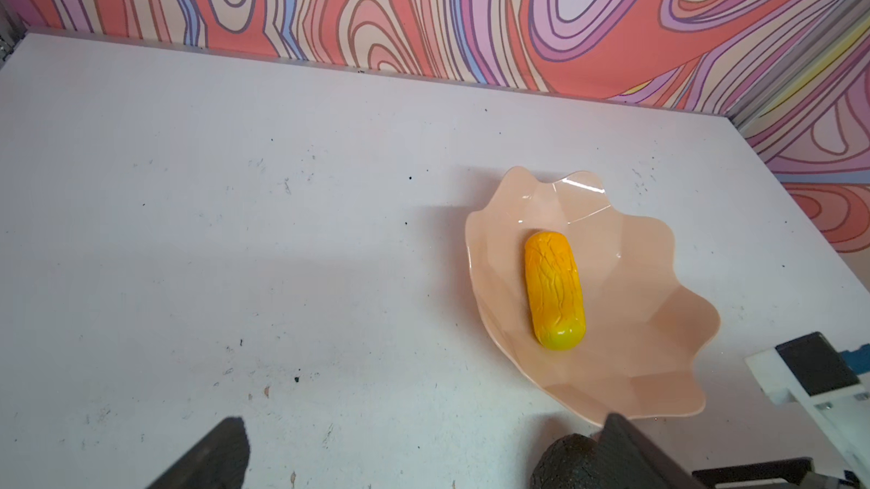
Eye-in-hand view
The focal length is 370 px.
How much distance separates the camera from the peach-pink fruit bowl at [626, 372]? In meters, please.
Approx. 0.343 meters
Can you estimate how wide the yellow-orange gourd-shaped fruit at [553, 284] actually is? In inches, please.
Approx. 1.9 inches
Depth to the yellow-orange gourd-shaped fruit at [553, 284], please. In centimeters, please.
Approx. 35.1 centimeters
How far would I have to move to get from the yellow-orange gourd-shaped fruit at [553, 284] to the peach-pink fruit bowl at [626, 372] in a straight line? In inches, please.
Approx. 4.0 inches
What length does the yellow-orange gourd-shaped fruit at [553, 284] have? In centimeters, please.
Approx. 11.1 centimeters
